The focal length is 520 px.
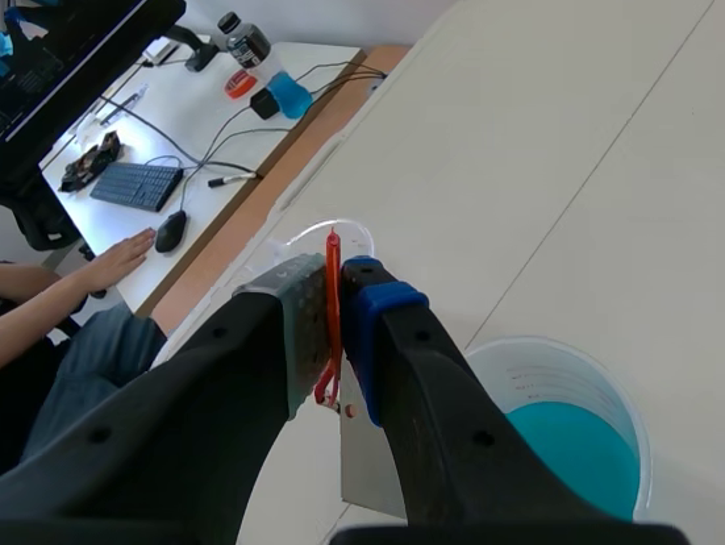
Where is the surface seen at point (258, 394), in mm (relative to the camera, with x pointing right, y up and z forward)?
(-19, -22, 95)

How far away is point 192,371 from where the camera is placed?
0.260 feet

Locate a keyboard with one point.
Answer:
(133,186)

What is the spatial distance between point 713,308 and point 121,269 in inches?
41.80

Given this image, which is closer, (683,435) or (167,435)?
(167,435)

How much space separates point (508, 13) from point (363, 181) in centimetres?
22.2

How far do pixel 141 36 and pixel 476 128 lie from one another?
116.1 cm

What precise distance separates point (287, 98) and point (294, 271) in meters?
0.995

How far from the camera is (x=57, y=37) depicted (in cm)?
119.3

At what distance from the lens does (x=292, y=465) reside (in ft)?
1.163

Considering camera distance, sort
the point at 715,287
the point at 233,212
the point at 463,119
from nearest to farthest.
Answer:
the point at 715,287
the point at 463,119
the point at 233,212

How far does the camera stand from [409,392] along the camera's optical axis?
3.26 inches

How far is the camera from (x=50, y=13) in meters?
1.167

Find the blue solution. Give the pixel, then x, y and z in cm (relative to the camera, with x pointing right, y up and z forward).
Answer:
[576, 453], at (10.3, -8.7, 24.3)

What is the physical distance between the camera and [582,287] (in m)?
0.310

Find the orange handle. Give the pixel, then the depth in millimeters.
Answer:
(330,319), 126 millimeters

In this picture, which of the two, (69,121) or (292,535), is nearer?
(292,535)

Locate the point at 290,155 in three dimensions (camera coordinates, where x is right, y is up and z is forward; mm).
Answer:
(-141, 227, 1008)

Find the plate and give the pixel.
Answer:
(367,466)

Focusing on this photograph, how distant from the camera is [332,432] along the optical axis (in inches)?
13.81

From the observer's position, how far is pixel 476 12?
20.57 inches
